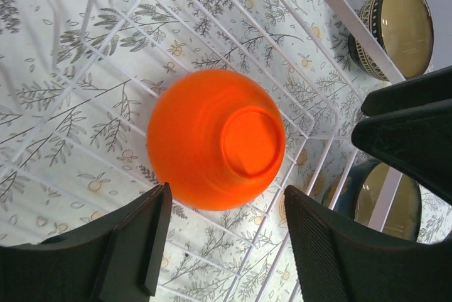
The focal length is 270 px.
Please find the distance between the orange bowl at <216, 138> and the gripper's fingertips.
33 mm from the fingertips.

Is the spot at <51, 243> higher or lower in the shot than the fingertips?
The spot at <51, 243> is lower in the shot.

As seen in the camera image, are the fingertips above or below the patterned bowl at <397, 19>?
In the camera image, the fingertips are below the patterned bowl at <397, 19>.

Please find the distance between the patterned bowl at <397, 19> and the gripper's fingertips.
335 mm from the fingertips.

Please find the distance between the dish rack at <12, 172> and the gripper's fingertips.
147 mm from the fingertips.

